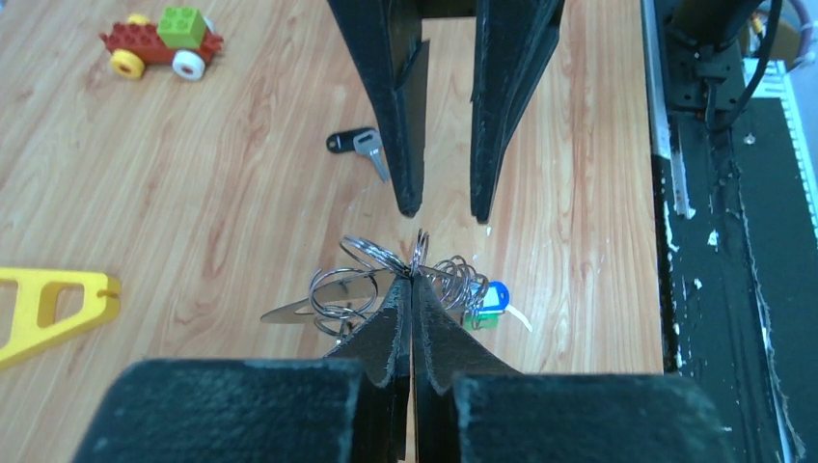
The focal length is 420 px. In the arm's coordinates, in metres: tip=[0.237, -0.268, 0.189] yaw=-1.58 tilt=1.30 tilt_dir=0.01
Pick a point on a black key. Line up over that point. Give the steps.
Black key: at (360, 145)
Where the gripper would land: (431, 353)
Error right in the picture ≈ -0.063 m
Error up in the picture ≈ 0.182 m
Picture right, in the arm's axes = (cos(yaw), sin(yaw)) = (cos(-1.58), sin(-1.58)) = (-0.009, -1.000)
Picture up, in the arm's axes = (-sin(yaw), cos(yaw)) = (1.000, -0.009)
Move = error right × picture right + error up × picture up = -0.063 × (-0.009, -1.000) + 0.182 × (1.000, -0.009) = (0.183, 0.061) m
New position = tip + move = (0.237, -0.268) + (0.183, 0.061) = (0.420, -0.207) m
Distance to move = √(0.183² + 0.061²) = 0.193 m
Lined up already (within 0.02 m)? 0.193 ≥ 0.02, so no
